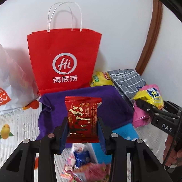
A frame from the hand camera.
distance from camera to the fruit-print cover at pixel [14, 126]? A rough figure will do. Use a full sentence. The depth at the fruit-print cover at pixel [14, 126] is 20 cm.
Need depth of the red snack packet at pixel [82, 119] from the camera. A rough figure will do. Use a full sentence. The red snack packet at pixel [82, 119] appears at a camera distance of 10 cm.
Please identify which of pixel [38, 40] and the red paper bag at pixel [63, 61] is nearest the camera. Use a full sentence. Comparing pixel [38, 40] with the red paper bag at pixel [63, 61], the nearer to the camera is pixel [38, 40].
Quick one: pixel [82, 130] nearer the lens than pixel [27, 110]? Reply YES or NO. YES
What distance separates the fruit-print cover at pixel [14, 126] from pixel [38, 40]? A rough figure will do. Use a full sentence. Pixel [38, 40] lies at a distance from the fruit-print cover at pixel [14, 126] of about 31 cm.
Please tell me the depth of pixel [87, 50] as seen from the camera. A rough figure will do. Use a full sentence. Looking through the camera, pixel [87, 50] is about 26 cm away.
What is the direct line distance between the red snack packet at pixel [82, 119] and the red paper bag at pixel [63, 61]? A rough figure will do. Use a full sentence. A straight line from the red snack packet at pixel [82, 119] to the red paper bag at pixel [63, 61] would be 22 cm long.
